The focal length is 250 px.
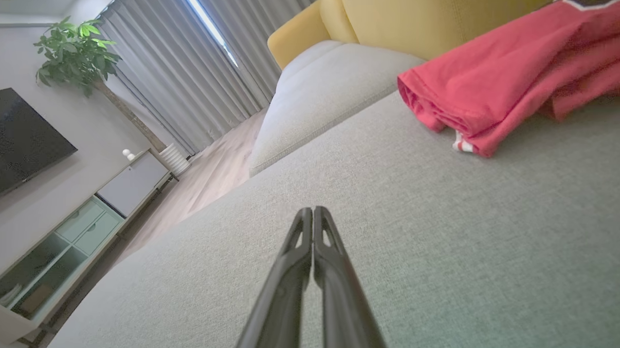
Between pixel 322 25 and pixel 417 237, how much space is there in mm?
2742

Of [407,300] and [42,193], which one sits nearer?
[407,300]

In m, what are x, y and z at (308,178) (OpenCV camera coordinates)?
(-0.002, 0.006, 0.330)

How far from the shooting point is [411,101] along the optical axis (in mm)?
302

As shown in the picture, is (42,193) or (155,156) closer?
(42,193)

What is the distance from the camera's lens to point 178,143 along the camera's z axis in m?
3.956

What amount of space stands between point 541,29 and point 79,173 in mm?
3221

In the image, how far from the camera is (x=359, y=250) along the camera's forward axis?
7.77 inches

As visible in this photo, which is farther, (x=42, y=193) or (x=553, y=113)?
(x=42, y=193)

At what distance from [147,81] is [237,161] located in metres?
2.375

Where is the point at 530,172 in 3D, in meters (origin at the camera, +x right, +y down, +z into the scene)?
(0.155, -0.002, 0.174)

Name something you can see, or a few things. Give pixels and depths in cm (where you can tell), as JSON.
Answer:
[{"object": "garment", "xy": [499, 87], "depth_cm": 19.9}, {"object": "dark screen", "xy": [16, 138]}, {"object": "plant", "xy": [79, 51], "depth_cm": 255.6}, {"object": "cabinet", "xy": [84, 220], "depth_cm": 186.3}]

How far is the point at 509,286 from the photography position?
131 millimetres

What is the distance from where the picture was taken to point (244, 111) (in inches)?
148.72

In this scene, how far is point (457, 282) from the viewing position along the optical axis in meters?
0.146

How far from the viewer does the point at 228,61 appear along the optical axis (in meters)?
3.473

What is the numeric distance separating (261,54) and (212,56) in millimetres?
652

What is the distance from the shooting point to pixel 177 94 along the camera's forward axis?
364.1cm
